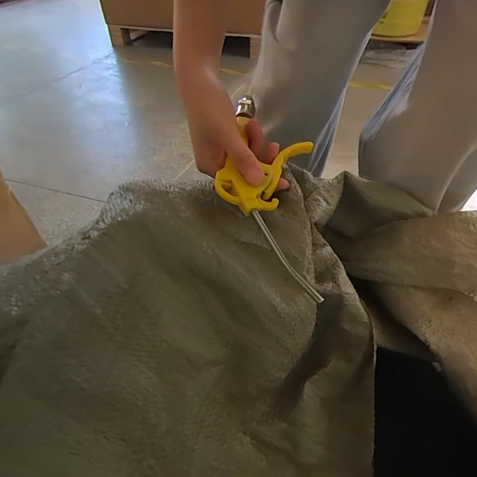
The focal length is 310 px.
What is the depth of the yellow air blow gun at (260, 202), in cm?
29.2
